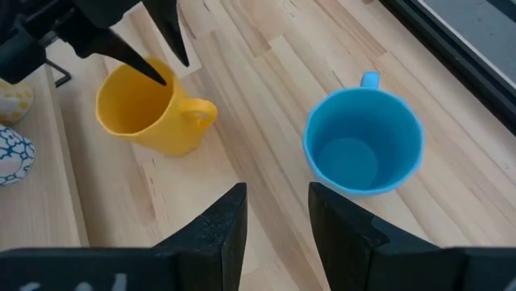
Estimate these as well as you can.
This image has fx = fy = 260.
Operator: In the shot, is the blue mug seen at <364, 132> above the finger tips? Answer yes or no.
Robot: Yes.
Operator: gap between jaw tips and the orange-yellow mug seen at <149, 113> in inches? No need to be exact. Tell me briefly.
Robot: Close to 10 inches.
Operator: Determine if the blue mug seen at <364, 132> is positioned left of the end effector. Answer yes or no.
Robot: no
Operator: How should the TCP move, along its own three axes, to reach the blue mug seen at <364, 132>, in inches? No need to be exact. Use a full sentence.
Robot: Move 4 inches to the right, 1 inch down and 6 inches forward.
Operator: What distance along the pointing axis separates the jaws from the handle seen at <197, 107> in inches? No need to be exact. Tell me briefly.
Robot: Roughly 6 inches ahead of the tips.
